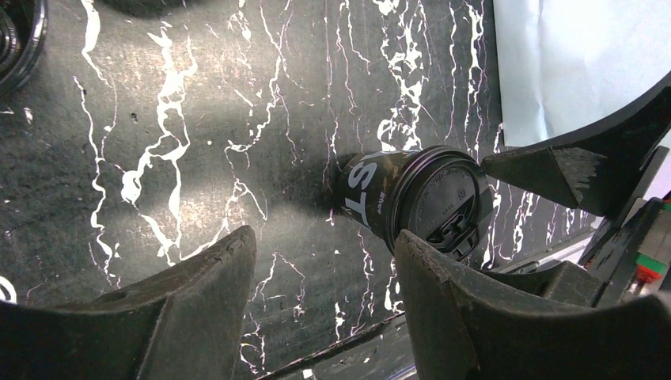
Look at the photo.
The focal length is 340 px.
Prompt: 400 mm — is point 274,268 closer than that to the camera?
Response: Yep.

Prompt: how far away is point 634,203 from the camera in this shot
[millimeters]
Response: Roughly 168 mm.

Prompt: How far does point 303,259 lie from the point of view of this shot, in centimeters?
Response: Its depth is about 30.4 cm.

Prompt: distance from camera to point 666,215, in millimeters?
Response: 118 mm, roughly.

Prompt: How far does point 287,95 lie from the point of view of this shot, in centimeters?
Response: Close to 26.8 cm.

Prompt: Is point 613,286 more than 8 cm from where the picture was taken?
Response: Yep.

